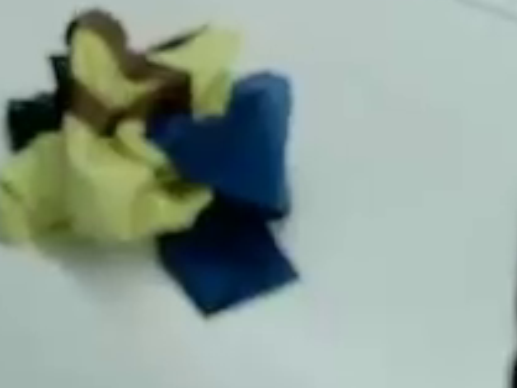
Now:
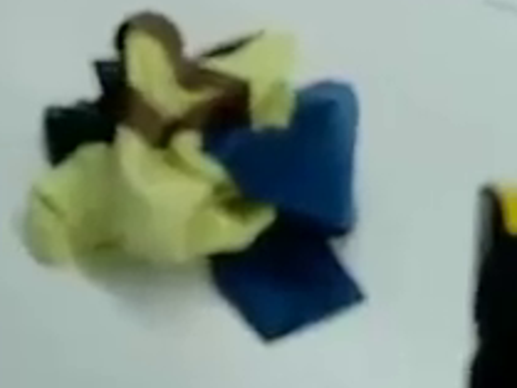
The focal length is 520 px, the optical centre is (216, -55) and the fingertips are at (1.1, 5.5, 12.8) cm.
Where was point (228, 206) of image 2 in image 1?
[168, 189]
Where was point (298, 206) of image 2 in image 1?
[233, 189]
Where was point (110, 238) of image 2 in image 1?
[63, 218]
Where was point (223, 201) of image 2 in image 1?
[163, 184]
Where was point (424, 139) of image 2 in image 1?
[367, 127]
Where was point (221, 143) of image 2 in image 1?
[163, 130]
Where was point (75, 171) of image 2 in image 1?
[33, 158]
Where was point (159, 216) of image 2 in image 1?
[104, 198]
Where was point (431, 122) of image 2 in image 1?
[375, 110]
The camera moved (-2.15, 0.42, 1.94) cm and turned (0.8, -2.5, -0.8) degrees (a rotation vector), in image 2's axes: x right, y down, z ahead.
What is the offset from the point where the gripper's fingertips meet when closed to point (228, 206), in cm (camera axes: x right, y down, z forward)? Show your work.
Same point in image 1: (168, 189)
Lens distortion: too large to triangulate
Depth by eye ≈ 23.1 cm
Right of the camera ≈ 0.6 cm
Down from the camera ≈ 12.7 cm
Offset = (right, down, depth) - fingertips = (0.6, 12.7, 23.1) - (1.1, 5.5, 12.8) = (-0.5, 7.2, 10.3) cm
Between the fingers? no
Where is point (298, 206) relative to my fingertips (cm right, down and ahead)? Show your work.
Same point in image 1: (233, 189)
Lens distortion: too large to triangulate
Depth by eye ≈ 22.5 cm
Right of the camera ≈ 3.9 cm
Down from the camera ≈ 12.5 cm
Offset = (right, down, depth) - fingertips = (3.9, 12.5, 22.5) - (1.1, 5.5, 12.8) = (2.8, 7.0, 9.7) cm
Between the fingers? no
